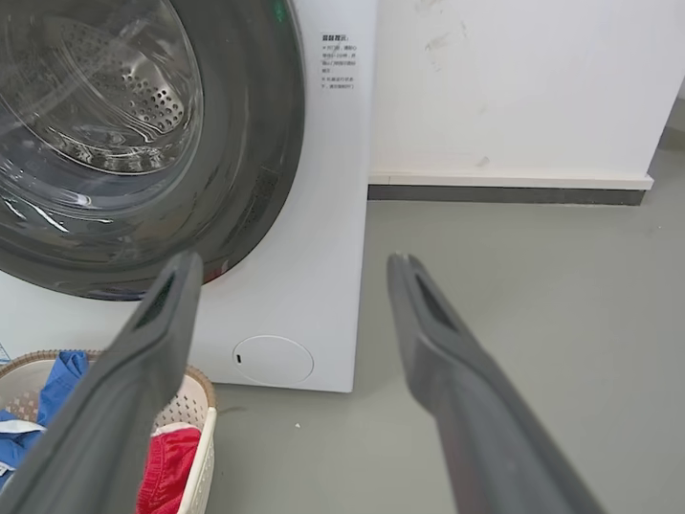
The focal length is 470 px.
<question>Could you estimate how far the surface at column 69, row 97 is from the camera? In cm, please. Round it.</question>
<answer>47 cm</answer>
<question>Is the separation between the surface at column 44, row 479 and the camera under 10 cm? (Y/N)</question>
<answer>Y</answer>
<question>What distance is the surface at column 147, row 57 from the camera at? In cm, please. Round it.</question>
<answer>43 cm</answer>
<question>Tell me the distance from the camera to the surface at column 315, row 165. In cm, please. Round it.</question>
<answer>47 cm</answer>
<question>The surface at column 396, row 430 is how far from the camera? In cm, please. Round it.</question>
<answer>69 cm</answer>
